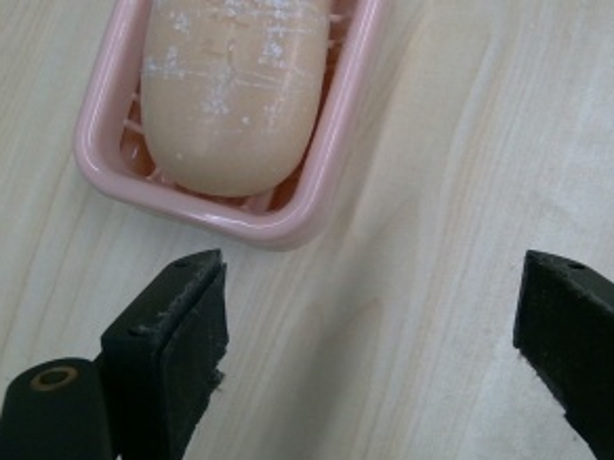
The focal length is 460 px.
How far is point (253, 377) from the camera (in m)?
0.175
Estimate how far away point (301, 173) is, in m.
0.150
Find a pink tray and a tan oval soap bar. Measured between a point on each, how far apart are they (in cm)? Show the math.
Pink tray: at (274, 219), depth: about 14.5 cm
Tan oval soap bar: at (234, 51), depth: about 13.5 cm
Gap in the image plane: about 5.1 cm
Depth gap = 14.5 - 13.5 = 1.0 cm
Straight-line distance = sqrt(gap in the image plane^2 + depth gap^2) = sqrt(5.1^2 + 1.0^2) = 5.2 cm
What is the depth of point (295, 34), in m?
0.137
